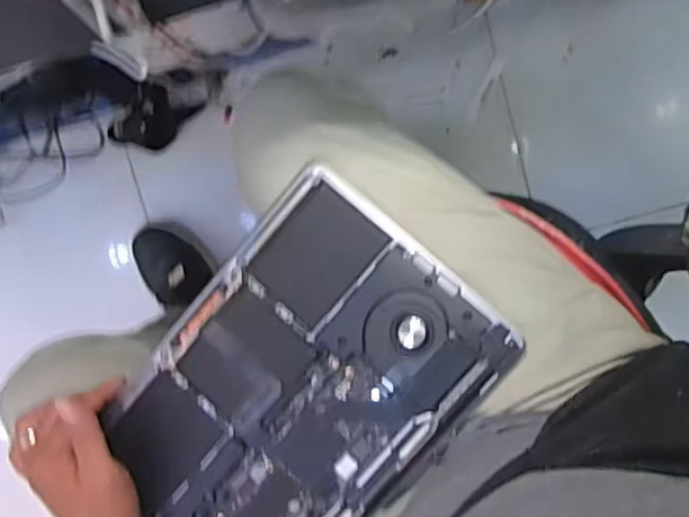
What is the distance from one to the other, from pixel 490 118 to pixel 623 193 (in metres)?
0.257

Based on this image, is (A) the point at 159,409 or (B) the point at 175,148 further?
(B) the point at 175,148

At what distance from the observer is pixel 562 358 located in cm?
49.0

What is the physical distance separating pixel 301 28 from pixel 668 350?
547 millimetres

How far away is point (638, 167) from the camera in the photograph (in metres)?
1.097

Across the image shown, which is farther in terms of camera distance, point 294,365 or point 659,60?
point 659,60

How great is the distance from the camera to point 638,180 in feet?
3.616

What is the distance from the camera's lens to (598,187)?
1126mm

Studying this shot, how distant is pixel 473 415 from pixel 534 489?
101mm

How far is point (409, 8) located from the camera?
759mm

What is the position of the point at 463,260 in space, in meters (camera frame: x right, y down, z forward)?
(0.087, 0.002, 0.500)

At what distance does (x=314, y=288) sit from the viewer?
1.687 feet

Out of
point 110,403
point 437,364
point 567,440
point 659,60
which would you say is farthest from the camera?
point 659,60

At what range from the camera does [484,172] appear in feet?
3.571

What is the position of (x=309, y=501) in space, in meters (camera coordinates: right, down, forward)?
(-0.027, 0.183, 0.503)

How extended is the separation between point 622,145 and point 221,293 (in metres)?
0.812

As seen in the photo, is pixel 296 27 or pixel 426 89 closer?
pixel 296 27

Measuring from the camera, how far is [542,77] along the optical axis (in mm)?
1087

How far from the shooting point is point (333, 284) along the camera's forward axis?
51.1 cm

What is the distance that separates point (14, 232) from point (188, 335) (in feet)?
3.018

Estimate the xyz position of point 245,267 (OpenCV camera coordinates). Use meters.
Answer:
(-0.076, 0.007, 0.527)

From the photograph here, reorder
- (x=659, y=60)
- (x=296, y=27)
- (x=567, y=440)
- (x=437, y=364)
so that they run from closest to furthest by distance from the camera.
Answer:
(x=567, y=440) < (x=437, y=364) < (x=296, y=27) < (x=659, y=60)

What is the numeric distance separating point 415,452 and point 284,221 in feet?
0.651
